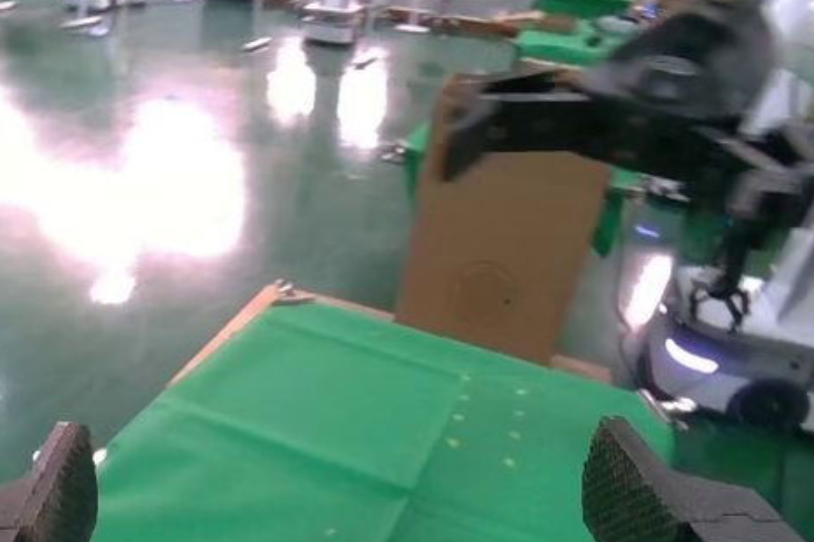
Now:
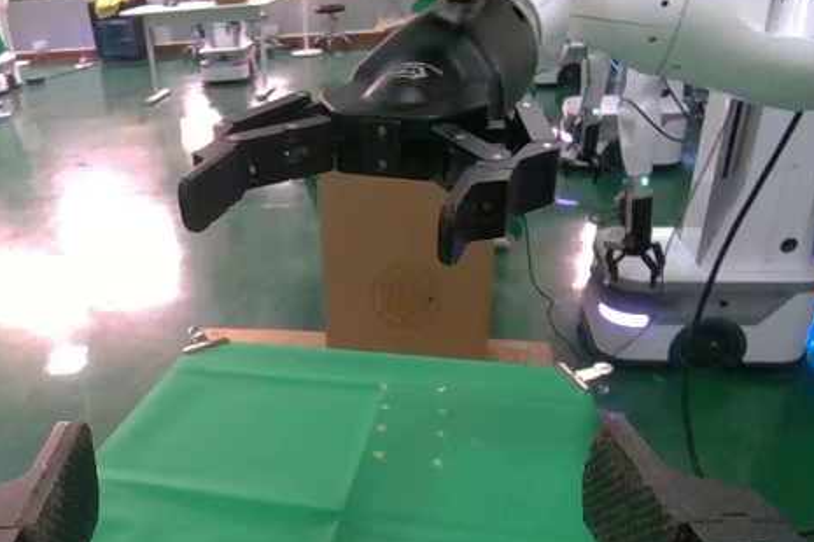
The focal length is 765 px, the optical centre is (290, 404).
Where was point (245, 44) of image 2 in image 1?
[353, 8]
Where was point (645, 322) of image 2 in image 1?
[711, 368]
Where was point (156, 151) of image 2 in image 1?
[244, 98]
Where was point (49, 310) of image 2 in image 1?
[105, 236]
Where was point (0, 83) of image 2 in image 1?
[103, 0]
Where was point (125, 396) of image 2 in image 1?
[185, 334]
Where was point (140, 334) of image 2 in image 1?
[204, 277]
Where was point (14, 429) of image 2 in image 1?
[63, 345]
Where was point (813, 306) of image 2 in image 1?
out of view
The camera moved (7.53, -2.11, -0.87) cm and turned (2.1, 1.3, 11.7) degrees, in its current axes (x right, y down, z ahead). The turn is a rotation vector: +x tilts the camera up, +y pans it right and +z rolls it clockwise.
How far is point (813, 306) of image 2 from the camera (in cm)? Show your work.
Same point in image 1: out of view, so can't triangulate
Estimated depth ≈ 203.7 cm
